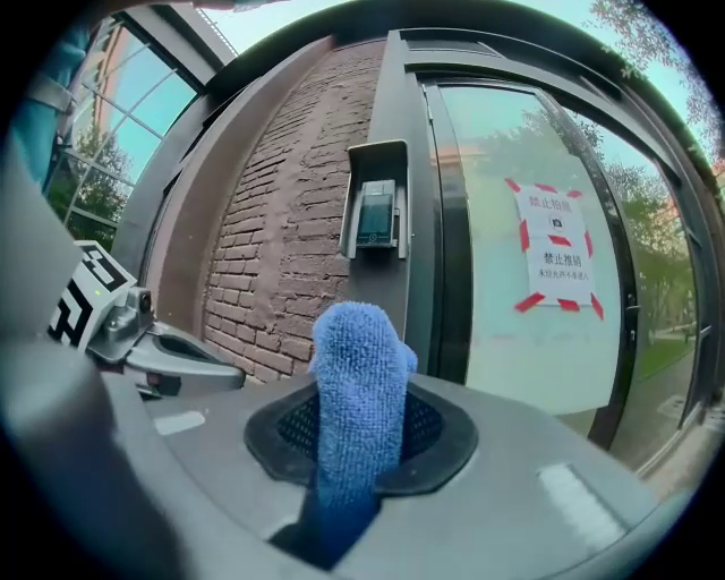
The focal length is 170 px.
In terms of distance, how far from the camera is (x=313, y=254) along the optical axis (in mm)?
533

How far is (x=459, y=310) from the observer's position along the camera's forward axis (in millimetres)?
440

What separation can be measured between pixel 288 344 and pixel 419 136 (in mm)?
919

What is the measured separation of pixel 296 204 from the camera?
590mm

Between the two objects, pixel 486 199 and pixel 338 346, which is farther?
pixel 486 199

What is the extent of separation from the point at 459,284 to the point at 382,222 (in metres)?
0.294

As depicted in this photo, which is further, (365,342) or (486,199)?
(486,199)

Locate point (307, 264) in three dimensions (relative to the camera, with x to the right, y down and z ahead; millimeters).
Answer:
(-183, -69, 531)

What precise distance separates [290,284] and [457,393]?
1.816ft

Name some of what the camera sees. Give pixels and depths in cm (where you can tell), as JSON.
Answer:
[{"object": "red-and-white notice", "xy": [554, 249]}, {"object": "blue cloth", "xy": [356, 385], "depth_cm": 6.0}]

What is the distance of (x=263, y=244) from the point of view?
600 mm

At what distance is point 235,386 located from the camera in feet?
0.413

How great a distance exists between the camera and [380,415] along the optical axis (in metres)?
0.063

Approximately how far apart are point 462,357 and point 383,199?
45.1 centimetres

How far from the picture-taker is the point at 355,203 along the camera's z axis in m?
0.356

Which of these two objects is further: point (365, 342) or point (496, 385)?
point (496, 385)

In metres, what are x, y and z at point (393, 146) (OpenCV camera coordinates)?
(0.062, -0.295, 0.300)

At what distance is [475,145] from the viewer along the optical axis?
1.644 ft
